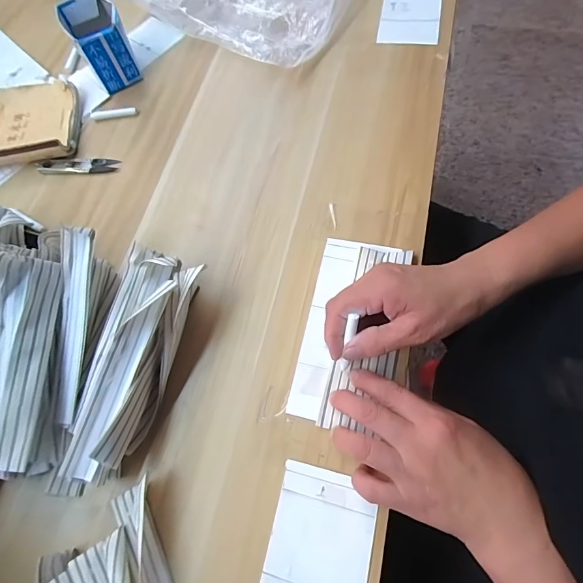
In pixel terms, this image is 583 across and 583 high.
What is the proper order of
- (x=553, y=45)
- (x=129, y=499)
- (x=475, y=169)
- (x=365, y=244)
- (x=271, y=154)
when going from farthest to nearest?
1. (x=553, y=45)
2. (x=475, y=169)
3. (x=271, y=154)
4. (x=365, y=244)
5. (x=129, y=499)

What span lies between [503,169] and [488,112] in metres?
0.246

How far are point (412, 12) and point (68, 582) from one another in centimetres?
70.5

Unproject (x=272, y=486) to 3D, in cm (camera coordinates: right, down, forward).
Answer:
(-1.6, 16.4, 32.6)

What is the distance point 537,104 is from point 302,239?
1405 millimetres

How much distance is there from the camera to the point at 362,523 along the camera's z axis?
11.66 inches

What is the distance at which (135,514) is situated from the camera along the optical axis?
31.3 centimetres

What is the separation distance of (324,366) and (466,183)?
1.137 metres

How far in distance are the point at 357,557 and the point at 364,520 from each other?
2.5 cm

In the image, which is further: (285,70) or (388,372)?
(285,70)

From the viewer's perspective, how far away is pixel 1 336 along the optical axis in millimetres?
317

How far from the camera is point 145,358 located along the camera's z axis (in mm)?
335

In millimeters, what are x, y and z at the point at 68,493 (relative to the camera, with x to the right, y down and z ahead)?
(-187, 169, 325)

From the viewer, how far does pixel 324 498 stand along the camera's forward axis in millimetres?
305

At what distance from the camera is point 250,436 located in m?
0.335

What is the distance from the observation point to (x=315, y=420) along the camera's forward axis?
1.077 feet

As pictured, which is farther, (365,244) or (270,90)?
(270,90)

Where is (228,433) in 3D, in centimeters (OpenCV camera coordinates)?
(-5.5, 12.4, 33.8)

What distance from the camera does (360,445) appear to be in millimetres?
283

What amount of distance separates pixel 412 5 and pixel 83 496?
26.59 inches

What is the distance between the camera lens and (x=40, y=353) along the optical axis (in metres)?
0.319

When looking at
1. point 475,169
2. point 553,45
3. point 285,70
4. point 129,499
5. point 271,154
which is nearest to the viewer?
point 129,499

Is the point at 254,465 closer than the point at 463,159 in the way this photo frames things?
Yes
